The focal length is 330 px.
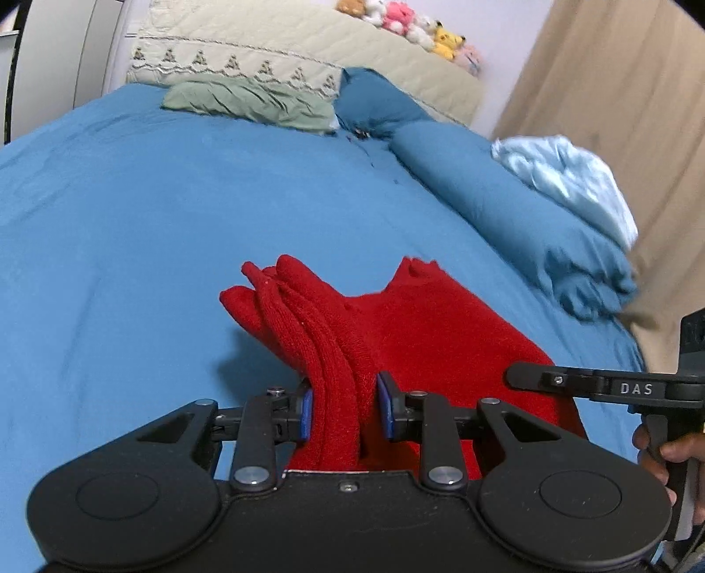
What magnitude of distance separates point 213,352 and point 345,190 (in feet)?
1.684

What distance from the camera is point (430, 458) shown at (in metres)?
0.067

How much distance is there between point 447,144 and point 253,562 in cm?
110.0

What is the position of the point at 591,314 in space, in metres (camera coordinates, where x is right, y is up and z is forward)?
(0.601, -0.022, 0.650)

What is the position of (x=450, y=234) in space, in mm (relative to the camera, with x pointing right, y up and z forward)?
(217, 154, 680)

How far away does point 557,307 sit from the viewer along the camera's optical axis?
606 millimetres

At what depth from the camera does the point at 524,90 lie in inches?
43.47

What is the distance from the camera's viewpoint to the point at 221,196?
18.22 inches

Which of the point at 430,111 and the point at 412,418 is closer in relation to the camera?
the point at 412,418

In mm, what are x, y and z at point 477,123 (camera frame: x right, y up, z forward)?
(748, 1075, 1609)

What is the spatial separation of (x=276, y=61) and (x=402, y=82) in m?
0.631

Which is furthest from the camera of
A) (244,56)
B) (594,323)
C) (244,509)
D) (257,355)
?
(244,56)

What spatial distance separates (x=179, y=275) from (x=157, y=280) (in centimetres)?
2.6

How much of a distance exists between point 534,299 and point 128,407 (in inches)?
26.84

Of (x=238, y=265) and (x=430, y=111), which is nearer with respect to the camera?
(x=238, y=265)

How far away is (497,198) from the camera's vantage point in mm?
724

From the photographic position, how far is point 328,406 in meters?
0.128

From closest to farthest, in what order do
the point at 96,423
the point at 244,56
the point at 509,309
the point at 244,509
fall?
1. the point at 244,509
2. the point at 96,423
3. the point at 509,309
4. the point at 244,56

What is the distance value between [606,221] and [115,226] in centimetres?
102.6

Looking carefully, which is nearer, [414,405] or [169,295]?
[414,405]

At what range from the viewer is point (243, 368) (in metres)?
0.256

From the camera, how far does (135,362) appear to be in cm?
21.5

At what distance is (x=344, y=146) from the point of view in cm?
101.8
